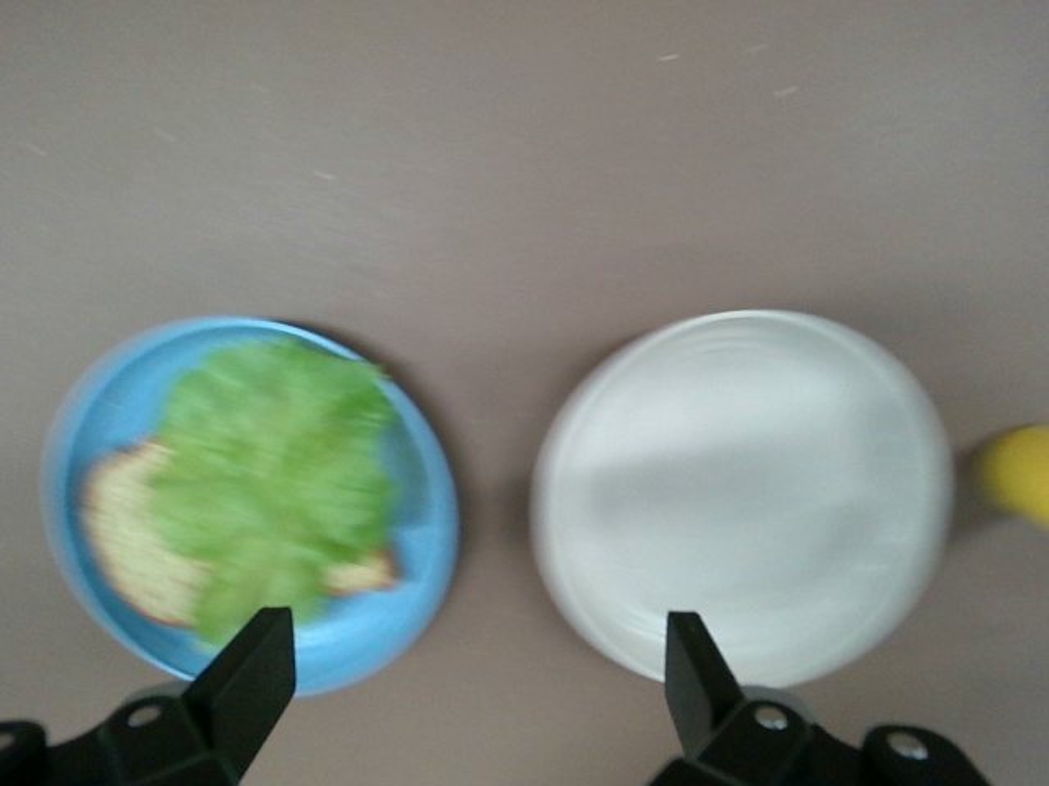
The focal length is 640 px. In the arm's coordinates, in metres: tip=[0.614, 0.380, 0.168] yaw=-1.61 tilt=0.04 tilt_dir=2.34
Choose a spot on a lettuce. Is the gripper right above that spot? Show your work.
Lettuce: pixel (274, 490)
Spot straight below the gripper: (513, 466)
Error right in the picture: about -0.109 m
Error up in the picture: about -0.001 m
Picture right, in the arm's axes = (cos(yaw), sin(yaw)) = (cos(-1.61), sin(-1.61)) = (-0.039, -0.999)
Picture up, in the arm's axes = (-sin(yaw), cos(yaw)) = (0.999, -0.039)
Move = error right * picture right + error up * picture up = -0.109 * (-0.039, -0.999) + (-0.001) * (0.999, -0.039) = (0.003, 0.109) m
Target = tip + move = (0.614, 0.380) + (0.003, 0.109) = (0.617, 0.489) m
Distance to move = sqrt(0.003^2 + 0.109^2) = 0.109 m
Lined up (within 0.02 m)? 0.109 >= 0.02, so no
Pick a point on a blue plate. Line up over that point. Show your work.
Blue plate: pixel (110, 410)
Spot straight below the gripper: (513, 466)
Error right in the picture: about -0.210 m
Error up in the picture: about 0.031 m
Picture right, in the arm's axes = (cos(yaw), sin(yaw)) = (cos(-1.61), sin(-1.61)) = (-0.039, -0.999)
Picture up, in the arm's axes = (-sin(yaw), cos(yaw)) = (0.999, -0.039)
Move = error right * picture right + error up * picture up = -0.210 * (-0.039, -0.999) + 0.031 * (0.999, -0.039) = (0.039, 0.209) m
Target = tip + move = (0.614, 0.380) + (0.039, 0.209) = (0.653, 0.589) m
Distance to move = sqrt(0.039^2 + 0.209^2) = 0.213 m
Lined up to begin with (within 0.02 m)? 0.213 >= 0.02, so no
